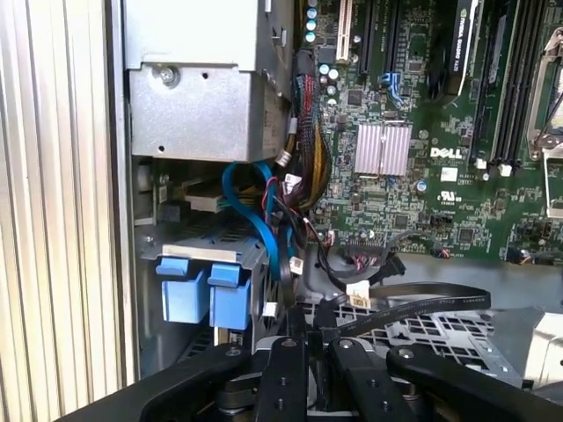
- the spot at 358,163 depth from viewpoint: 30 cm.
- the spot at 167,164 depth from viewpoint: 21 cm.
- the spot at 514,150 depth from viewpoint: 28 cm.
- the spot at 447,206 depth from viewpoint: 31 cm.
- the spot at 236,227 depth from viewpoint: 25 cm.
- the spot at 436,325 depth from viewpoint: 31 cm.
